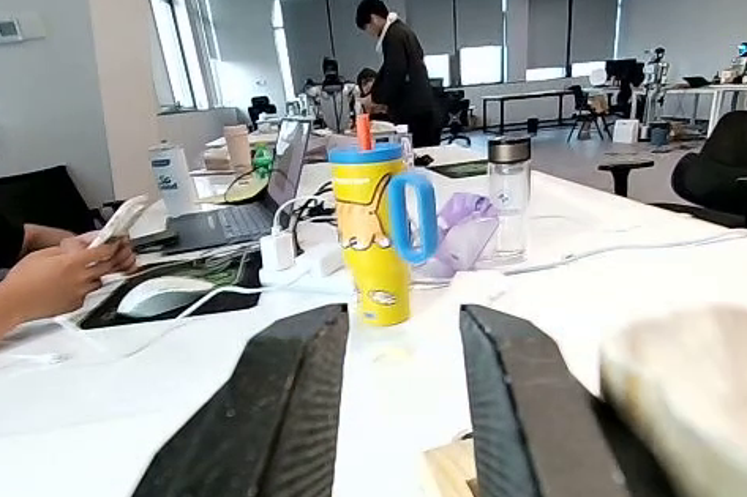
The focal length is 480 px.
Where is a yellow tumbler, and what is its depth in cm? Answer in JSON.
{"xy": [368, 179], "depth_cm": 50.8}
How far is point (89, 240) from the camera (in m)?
0.723
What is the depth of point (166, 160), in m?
1.229
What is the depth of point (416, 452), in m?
0.371
